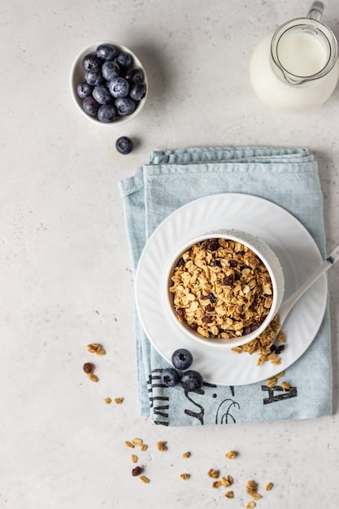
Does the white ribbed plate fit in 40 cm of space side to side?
yep

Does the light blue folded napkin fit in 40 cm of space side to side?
yep

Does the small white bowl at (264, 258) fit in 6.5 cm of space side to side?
nope

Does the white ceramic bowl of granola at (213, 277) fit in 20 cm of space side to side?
yep

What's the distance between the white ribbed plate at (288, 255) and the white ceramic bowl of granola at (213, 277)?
about 9 cm

